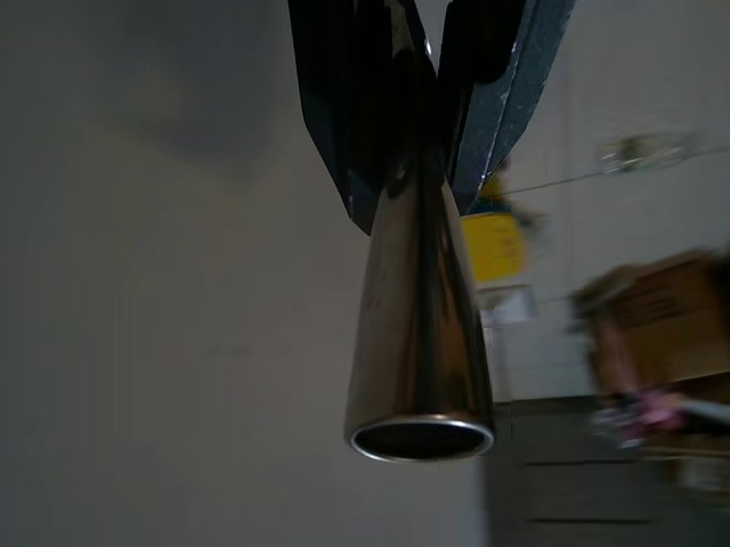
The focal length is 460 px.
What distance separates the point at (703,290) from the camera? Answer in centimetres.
About 90.1 cm.

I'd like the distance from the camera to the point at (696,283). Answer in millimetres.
Its depth is about 910 mm.

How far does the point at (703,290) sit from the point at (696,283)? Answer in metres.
That's roughly 0.017 m.

